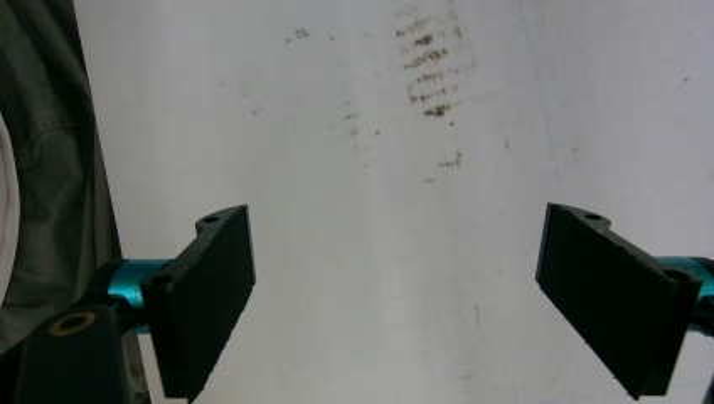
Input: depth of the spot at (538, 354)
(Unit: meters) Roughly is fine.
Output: About 0.22 m.
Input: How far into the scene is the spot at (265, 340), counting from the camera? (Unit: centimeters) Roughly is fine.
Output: About 25 cm.
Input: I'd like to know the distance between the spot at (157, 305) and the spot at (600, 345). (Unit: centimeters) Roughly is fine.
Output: About 9 cm.
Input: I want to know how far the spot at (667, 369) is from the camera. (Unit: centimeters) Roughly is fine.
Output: About 7 cm.
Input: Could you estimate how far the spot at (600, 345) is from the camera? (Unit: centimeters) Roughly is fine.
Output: About 8 cm.
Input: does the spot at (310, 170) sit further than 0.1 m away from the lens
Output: Yes.
